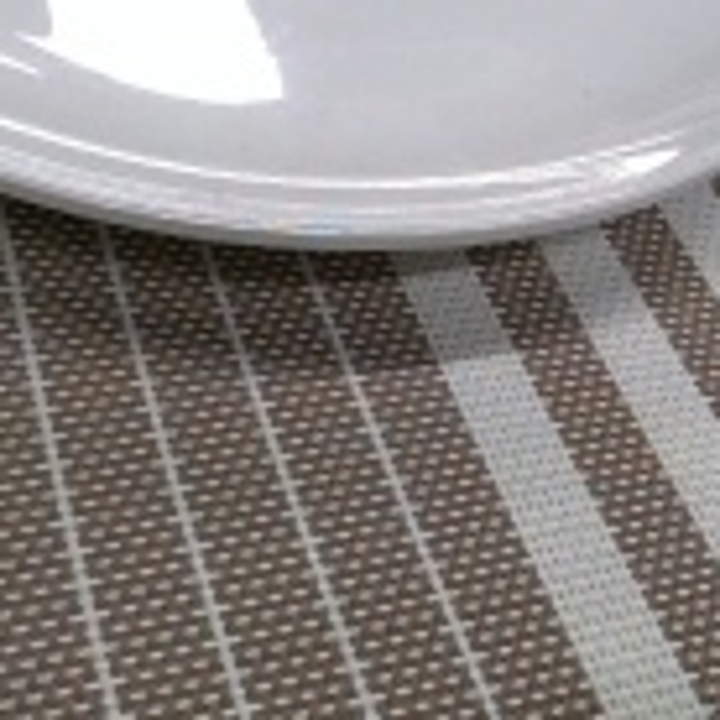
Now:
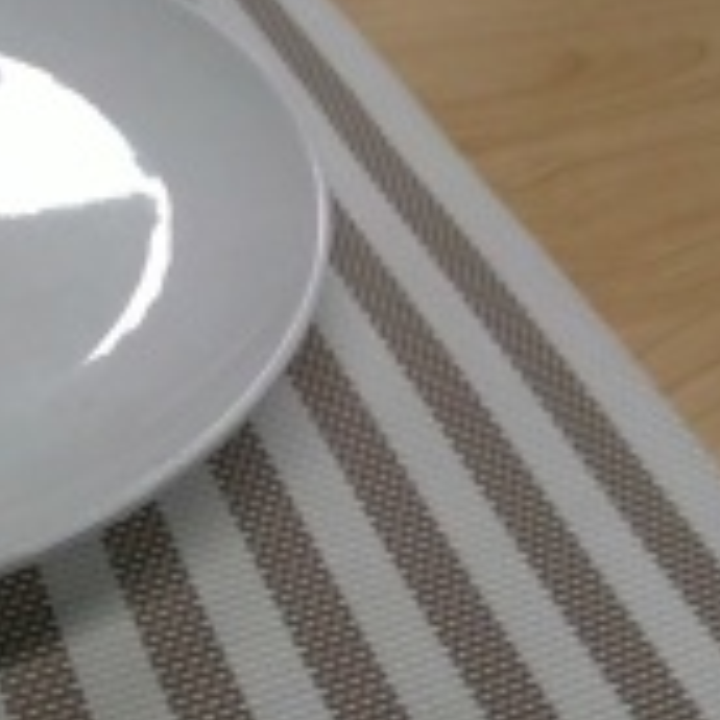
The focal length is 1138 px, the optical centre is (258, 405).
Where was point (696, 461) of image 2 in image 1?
out of view
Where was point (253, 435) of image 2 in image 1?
out of view
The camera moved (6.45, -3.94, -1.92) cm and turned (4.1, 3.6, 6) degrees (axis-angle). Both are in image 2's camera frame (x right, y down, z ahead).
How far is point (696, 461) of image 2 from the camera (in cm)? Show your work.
Match in image 1: out of view, so can't triangulate
Depth by eye ~ 21.7 cm
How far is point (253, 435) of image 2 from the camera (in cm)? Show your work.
Match in image 1: out of view, so can't triangulate
Depth by eye ~ 20.7 cm
